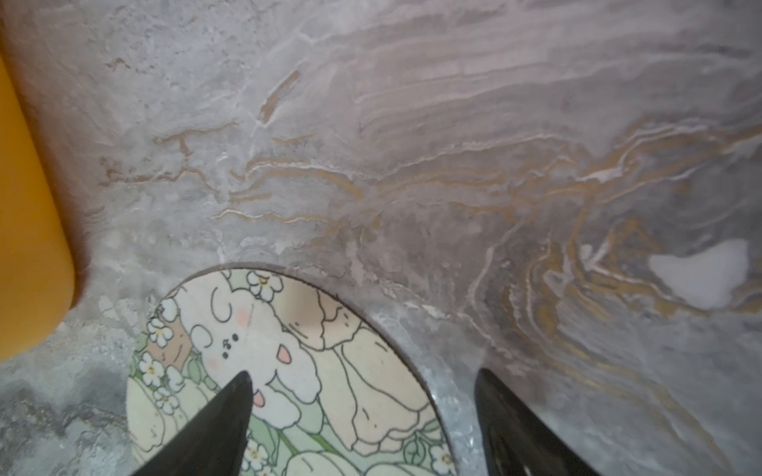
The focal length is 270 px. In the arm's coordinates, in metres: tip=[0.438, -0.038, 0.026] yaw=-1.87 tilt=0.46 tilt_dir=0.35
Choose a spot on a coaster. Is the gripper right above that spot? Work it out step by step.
Coaster: at (345, 415)
Spot straight below the gripper: (379, 364)
Gap right in the image ≈ -0.015 m
Gap up in the image ≈ -0.025 m
Image right, in the arm's axes = (cos(yaw), sin(yaw)) = (cos(-1.87), sin(-1.87)) = (-0.295, -0.956)
Image up, in the arm's axes = (-sin(yaw), cos(yaw)) = (0.956, -0.295)
Move = gap right × image right + gap up × image up = -0.015 × (-0.295, -0.956) + (-0.025) × (0.956, -0.295) = (-0.019, 0.022) m
New position = tip + move = (0.438, -0.038) + (-0.019, 0.022) = (0.419, -0.016) m
Distance to move = √((-0.019)² + 0.022²) = 0.029 m
Lined up (within 0.02 m)? 0.029 ≥ 0.02, so no
